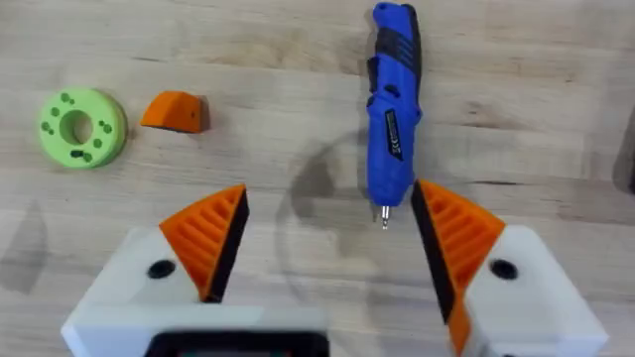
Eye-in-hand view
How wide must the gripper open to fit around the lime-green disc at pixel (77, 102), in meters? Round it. Looks like 0.09m.
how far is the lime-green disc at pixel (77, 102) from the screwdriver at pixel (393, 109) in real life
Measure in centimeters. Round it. I'd say 34cm.
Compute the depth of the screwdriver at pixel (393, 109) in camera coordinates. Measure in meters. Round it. Roughly 0.35m from the viewpoint.
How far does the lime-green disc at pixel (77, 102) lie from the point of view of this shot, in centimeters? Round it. It's 39cm away.
